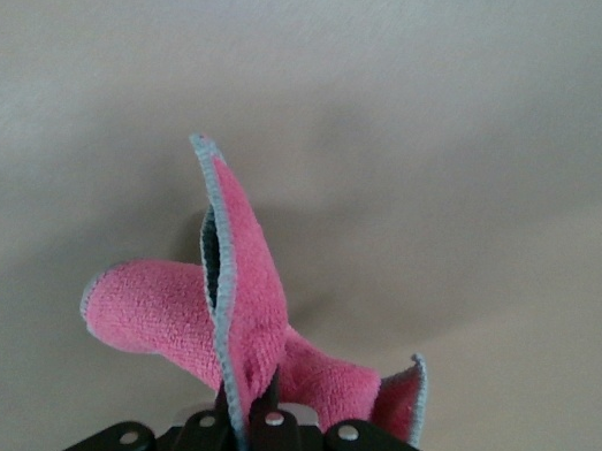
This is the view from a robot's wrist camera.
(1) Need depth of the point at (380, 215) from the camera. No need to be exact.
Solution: The camera sees the point at (380, 215) at a depth of 0.24 meters.
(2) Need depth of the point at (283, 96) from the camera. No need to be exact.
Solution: The camera sees the point at (283, 96) at a depth of 0.22 meters.
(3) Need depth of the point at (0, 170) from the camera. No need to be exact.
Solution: The camera sees the point at (0, 170) at a depth of 0.22 meters.
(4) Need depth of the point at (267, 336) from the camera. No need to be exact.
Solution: The camera sees the point at (267, 336) at a depth of 0.14 meters.
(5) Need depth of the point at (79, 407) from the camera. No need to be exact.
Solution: The camera sees the point at (79, 407) at a depth of 0.28 meters.
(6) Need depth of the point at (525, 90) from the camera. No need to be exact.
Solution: The camera sees the point at (525, 90) at a depth of 0.22 meters.
